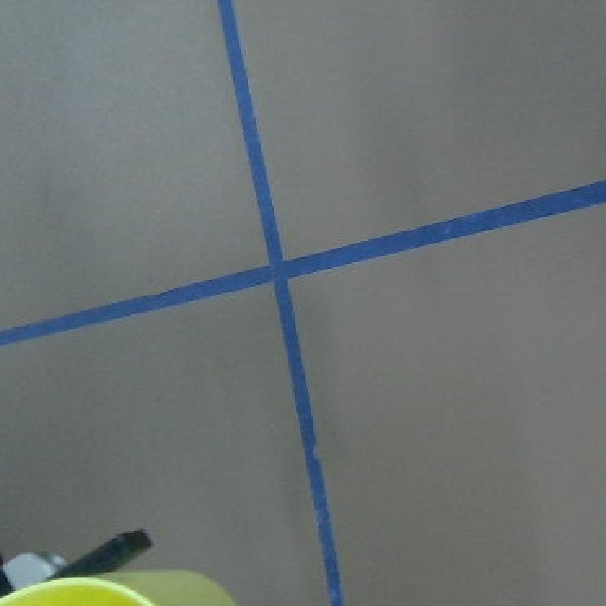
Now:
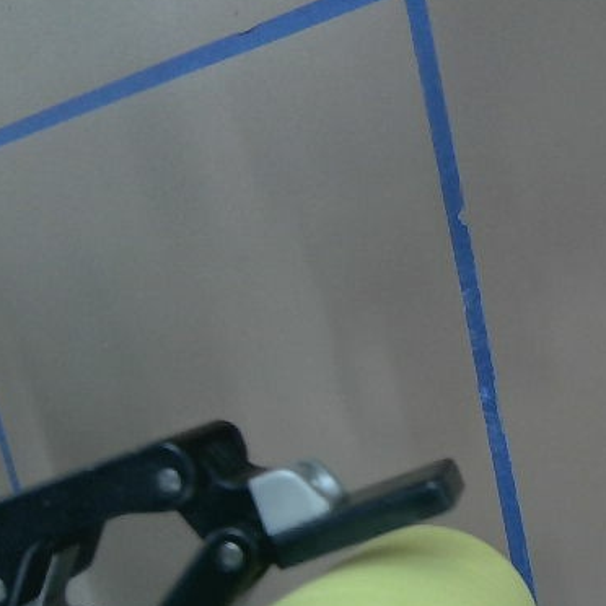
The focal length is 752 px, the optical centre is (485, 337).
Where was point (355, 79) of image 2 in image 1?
[238, 340]
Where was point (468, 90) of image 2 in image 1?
[319, 358]
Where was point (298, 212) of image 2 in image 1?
[192, 436]
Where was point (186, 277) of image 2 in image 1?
[101, 480]
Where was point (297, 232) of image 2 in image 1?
[190, 452]
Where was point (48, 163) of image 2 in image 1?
out of view
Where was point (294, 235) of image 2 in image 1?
[188, 454]
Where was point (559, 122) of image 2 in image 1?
[384, 389]
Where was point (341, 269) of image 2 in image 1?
[223, 485]
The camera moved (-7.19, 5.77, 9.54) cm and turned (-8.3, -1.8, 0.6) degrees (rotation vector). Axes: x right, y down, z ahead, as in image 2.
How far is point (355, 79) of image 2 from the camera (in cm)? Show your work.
Same point in image 1: (238, 340)
Lens distortion: small
Corrected for the turn = (238, 340) rotated by (8.3, 1.8, -0.6) degrees = (261, 233)
Shift in y = 233 - 79 = 154 px
Pixels from centre = 233 - 337 = -104 px
Depth = (focal length * move down - pixels from centre * move ahead) / shift = (752 * 5.77 - (-104) * 9.54) / 154 = (4339.04 - (-992.16)) / 154 = 5331.2 / 154 = 34.6 cm
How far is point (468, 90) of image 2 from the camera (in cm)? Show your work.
Same point in image 1: (319, 358)
Lens distortion: small
Corrected for the turn = (319, 358) rotated by (8.3, 1.8, -0.6) degrees = (342, 250)
Shift in y = 250 - 90 = 160 px
Pixels from centre = 250 - 337 = -87 px
Depth = (focal length * move down - pixels from centre * move ahead) / shift = (752 * 5.77 - (-87) * 9.54) / 160 = (4339.04 - (-829.98)) / 160 = 5169.02 / 160 = 32.3 cm
